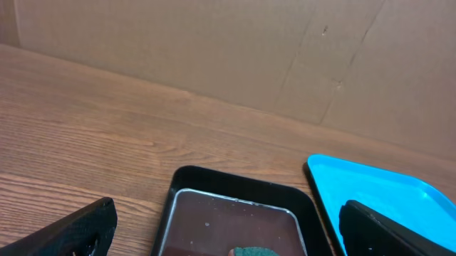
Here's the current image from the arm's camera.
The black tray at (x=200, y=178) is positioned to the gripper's left.
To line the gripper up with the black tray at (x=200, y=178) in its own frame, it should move 38 millimetres left and 125 millimetres down.
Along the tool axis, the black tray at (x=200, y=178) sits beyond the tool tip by 179 millimetres.
